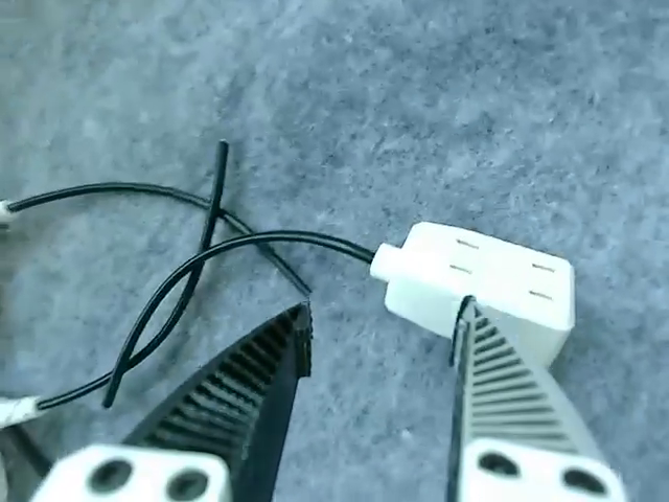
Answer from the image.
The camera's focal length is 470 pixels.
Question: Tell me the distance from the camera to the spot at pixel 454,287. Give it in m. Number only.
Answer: 0.140

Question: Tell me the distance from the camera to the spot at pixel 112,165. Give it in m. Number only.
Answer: 0.184

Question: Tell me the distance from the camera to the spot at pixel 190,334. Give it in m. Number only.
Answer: 0.181

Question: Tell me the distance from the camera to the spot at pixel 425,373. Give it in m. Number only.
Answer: 0.163

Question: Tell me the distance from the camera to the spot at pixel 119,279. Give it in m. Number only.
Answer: 0.186

